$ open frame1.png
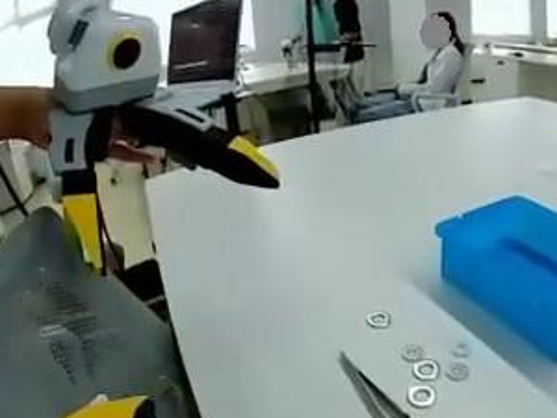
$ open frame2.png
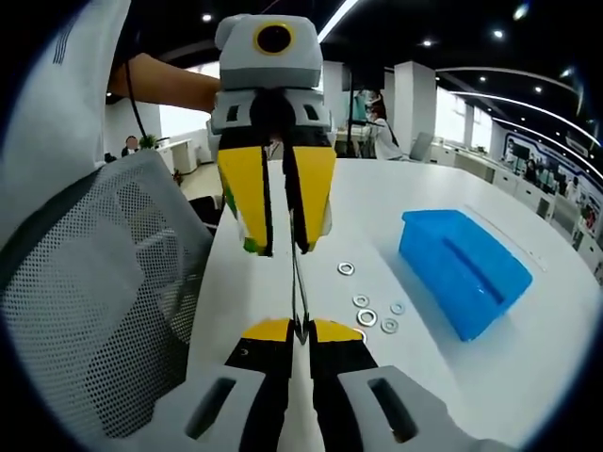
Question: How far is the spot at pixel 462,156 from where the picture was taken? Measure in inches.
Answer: 82.8 inches

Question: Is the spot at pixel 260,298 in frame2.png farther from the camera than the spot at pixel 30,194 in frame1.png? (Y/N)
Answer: N

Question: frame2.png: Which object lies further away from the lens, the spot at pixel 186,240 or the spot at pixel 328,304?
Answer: the spot at pixel 186,240

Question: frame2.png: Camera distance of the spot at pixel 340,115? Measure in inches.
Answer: 146.3 inches

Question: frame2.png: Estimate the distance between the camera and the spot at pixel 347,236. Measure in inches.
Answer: 10.8 inches

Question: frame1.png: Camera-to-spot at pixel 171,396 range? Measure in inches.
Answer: 11.2 inches

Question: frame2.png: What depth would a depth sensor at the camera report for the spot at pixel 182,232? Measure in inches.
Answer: 9.1 inches

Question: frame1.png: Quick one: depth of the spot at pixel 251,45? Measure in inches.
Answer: 163.9 inches

